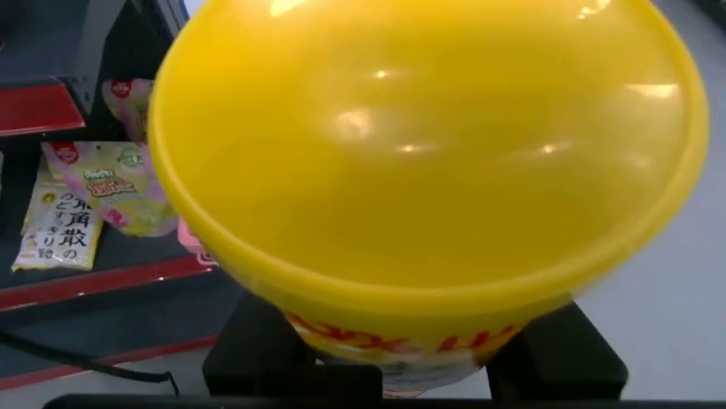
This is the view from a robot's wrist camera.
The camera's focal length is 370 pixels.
distance from camera to point [90, 220]? No need to be exact.

Roughly 714mm from the viewpoint.

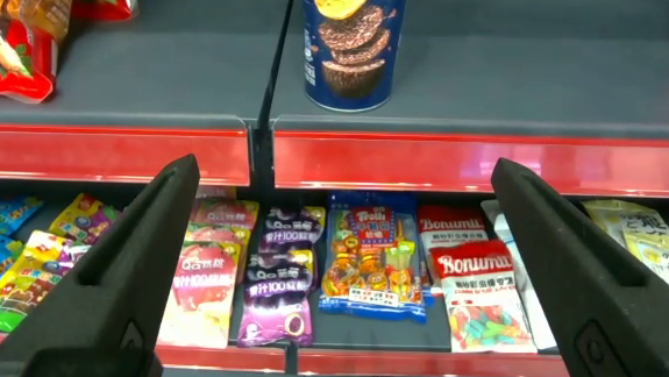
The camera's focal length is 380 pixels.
distance from camera to point [107, 85]? No need to be exact.

Roughly 295mm from the viewpoint.

